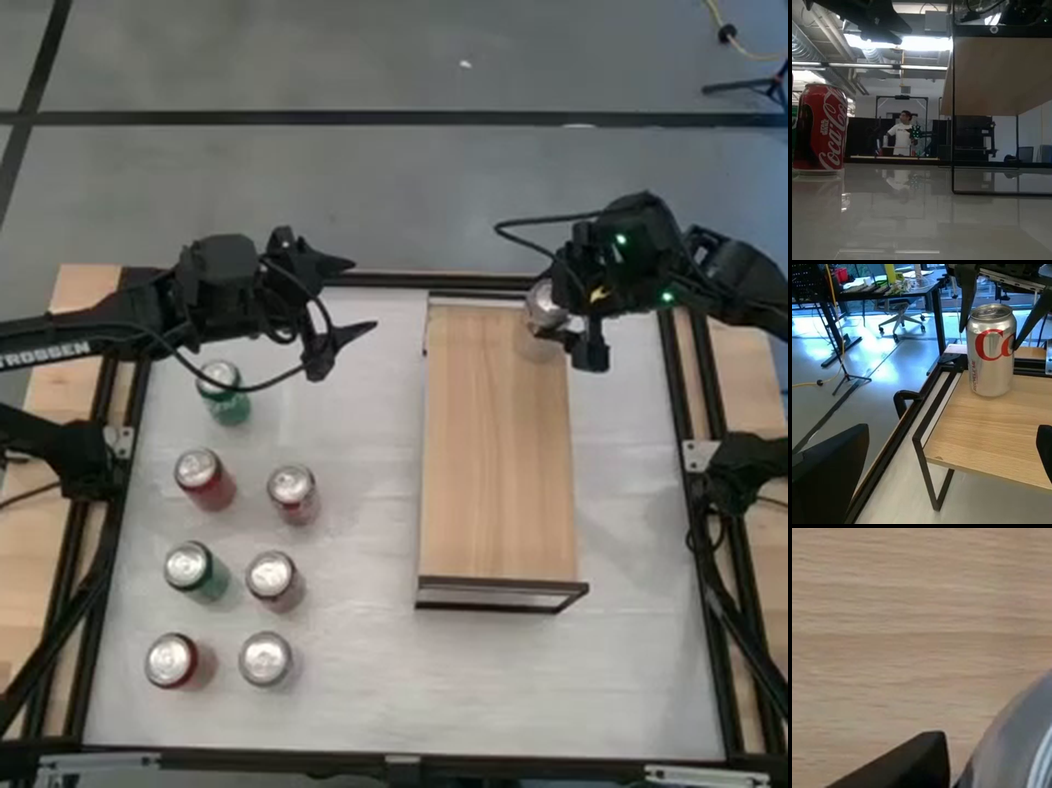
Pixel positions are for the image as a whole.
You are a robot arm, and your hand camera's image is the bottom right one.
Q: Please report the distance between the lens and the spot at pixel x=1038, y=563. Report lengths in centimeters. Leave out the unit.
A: 22.1
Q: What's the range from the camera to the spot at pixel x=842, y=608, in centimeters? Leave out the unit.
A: 21.2
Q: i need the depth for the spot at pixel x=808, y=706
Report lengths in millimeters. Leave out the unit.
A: 199
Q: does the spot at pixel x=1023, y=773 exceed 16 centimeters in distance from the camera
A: No
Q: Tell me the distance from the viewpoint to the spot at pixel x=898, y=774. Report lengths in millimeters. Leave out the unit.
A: 88
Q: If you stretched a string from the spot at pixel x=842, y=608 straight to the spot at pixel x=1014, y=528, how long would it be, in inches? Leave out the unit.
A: 2.8
